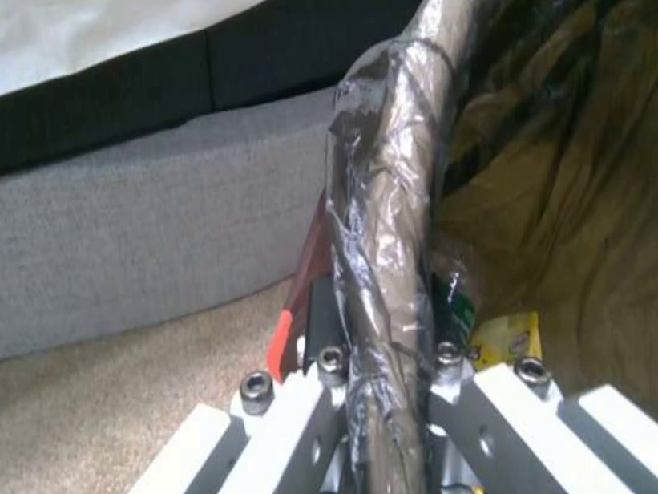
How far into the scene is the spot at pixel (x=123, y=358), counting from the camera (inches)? 16.1 inches.
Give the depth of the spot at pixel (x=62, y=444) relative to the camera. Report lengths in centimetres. 35.2 centimetres.
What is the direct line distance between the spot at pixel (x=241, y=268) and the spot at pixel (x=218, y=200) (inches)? 3.3 inches.
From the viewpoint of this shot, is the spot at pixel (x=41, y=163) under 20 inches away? Yes.
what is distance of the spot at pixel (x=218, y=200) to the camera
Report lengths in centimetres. 38.2 centimetres.
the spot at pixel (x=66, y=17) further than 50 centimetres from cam No.
